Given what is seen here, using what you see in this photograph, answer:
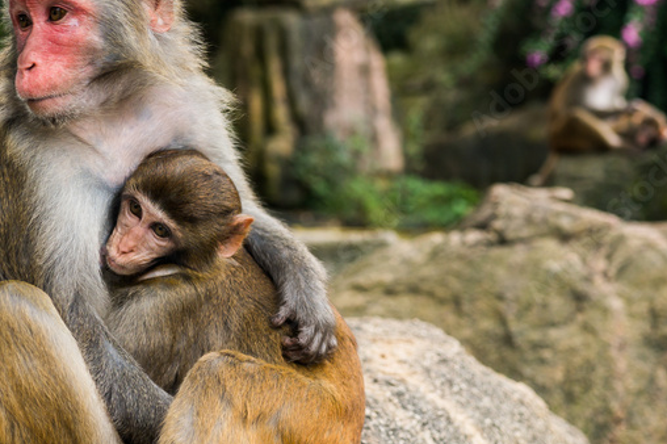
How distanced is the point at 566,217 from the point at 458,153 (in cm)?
847

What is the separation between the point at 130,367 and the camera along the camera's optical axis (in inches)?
90.0

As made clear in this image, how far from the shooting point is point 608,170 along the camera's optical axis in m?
8.78

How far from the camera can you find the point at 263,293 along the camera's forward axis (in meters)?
2.54

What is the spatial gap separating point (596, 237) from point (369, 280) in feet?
4.49

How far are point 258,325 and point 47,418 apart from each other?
1.82 feet

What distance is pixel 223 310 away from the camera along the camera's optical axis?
95.7 inches

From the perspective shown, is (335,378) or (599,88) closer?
(335,378)

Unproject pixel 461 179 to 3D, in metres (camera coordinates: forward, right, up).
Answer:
(13.80, 1.93, 0.64)

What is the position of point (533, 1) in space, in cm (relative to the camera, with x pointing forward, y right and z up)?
(1310, 286, 314)

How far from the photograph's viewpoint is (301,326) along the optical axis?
244 centimetres

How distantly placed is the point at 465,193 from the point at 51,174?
10.5 metres

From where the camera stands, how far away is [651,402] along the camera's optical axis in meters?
4.50

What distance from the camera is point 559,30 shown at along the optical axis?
12366 mm

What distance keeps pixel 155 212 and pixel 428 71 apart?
1297 centimetres

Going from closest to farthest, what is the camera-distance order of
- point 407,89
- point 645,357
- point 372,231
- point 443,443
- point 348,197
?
point 443,443 < point 645,357 < point 372,231 < point 348,197 < point 407,89

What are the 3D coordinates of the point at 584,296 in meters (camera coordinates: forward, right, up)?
(4.96, 1.38, -0.41)

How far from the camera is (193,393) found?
6.89 ft

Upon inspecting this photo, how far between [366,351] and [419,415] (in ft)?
1.70

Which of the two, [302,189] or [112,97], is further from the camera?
[302,189]

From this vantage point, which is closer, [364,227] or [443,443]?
[443,443]

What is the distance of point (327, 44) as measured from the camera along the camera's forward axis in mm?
11798

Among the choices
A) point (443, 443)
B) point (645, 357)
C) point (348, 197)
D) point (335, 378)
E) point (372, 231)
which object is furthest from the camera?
point (348, 197)
